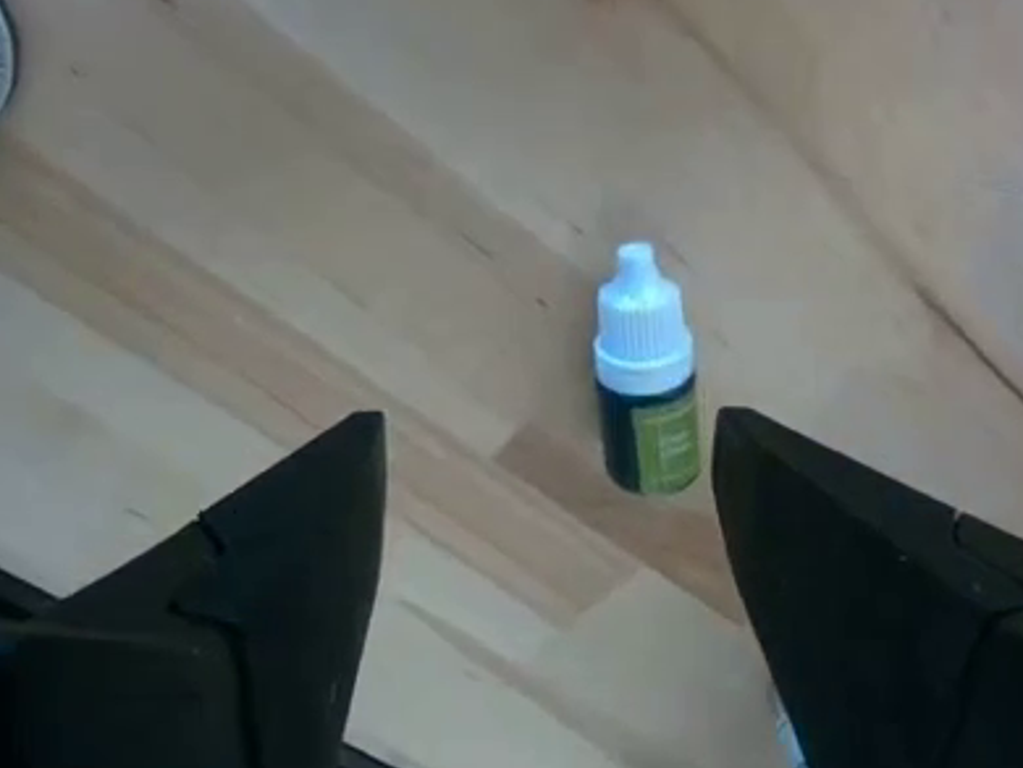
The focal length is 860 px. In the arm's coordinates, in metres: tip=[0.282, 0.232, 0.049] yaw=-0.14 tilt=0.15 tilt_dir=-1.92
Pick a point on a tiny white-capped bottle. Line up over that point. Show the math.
Tiny white-capped bottle: pixel (646, 399)
Going straight down, the gripper lands at: (553, 266)
Gap right in the image: about 0.017 m
Gap up in the image: about -0.018 m
Image right, in the arm's axes = (cos(yaw), sin(yaw)) = (cos(-0.14), sin(-0.14)) = (0.990, -0.140)
Image up, in the arm's axes = (-sin(yaw), cos(yaw)) = (0.140, 0.990)
Move = gap right * image right + gap up * image up = 0.017 * (0.990, -0.140) + (-0.018) * (0.140, 0.990) = (0.014, -0.020) m
Target = tip + move = (0.282, 0.232) + (0.014, -0.020) = (0.296, 0.212) m
Length of the move = sqrt(0.014^2 + (-0.020)^2) = 0.024 m
Lined up already (within 0.02 m)? 0.024 >= 0.02, so no
